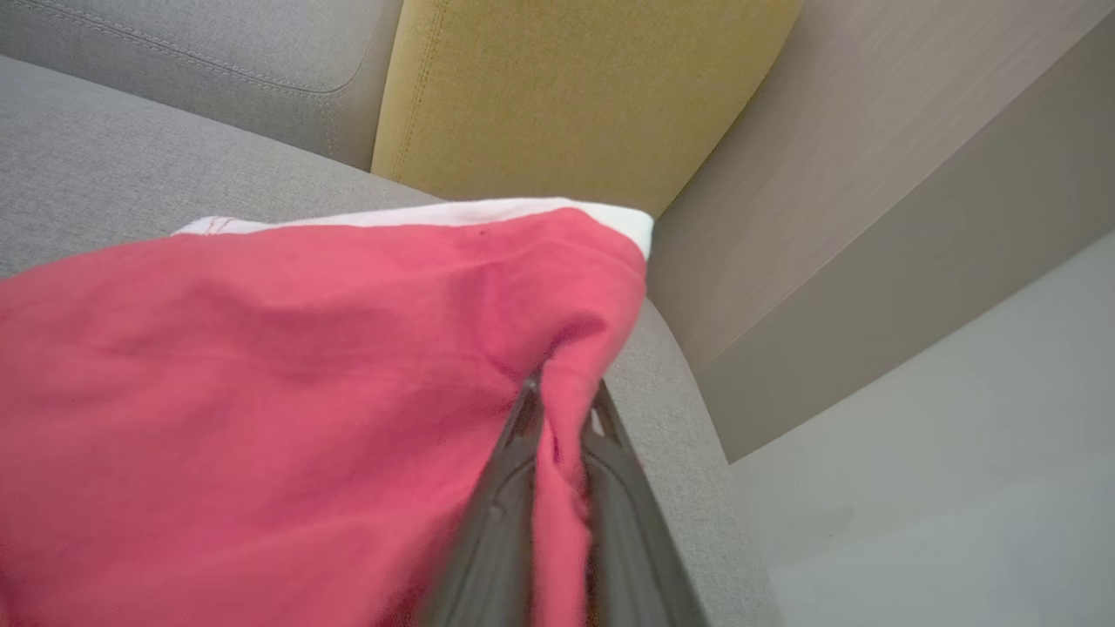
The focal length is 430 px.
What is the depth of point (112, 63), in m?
0.33
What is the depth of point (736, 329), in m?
0.40
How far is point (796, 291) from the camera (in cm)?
36.0
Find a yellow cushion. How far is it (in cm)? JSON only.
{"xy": [571, 98], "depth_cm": 36.7}
